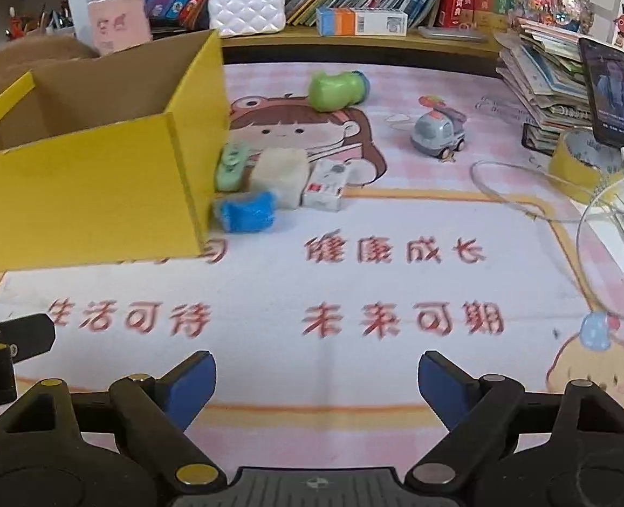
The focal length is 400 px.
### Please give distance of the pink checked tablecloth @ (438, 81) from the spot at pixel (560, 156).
10.4 in.

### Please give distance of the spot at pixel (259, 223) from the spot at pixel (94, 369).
6.3 in.

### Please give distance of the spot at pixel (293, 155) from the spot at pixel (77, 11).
21.7 in.

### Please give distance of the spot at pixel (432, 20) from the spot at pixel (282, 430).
27.5 in.

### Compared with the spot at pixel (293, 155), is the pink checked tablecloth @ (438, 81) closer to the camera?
No.

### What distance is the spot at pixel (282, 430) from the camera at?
8.1 in.

